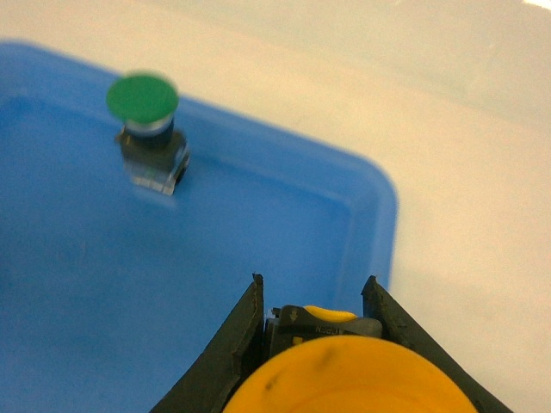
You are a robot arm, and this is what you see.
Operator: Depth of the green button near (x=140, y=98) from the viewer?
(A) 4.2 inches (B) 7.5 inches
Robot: (B)
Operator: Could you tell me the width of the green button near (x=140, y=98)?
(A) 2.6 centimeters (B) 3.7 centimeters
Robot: (B)
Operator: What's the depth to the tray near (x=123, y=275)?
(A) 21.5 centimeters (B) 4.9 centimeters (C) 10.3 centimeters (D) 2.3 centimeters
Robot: (A)
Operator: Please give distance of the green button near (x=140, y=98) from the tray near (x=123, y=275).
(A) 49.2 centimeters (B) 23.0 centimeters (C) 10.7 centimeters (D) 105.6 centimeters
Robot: (C)
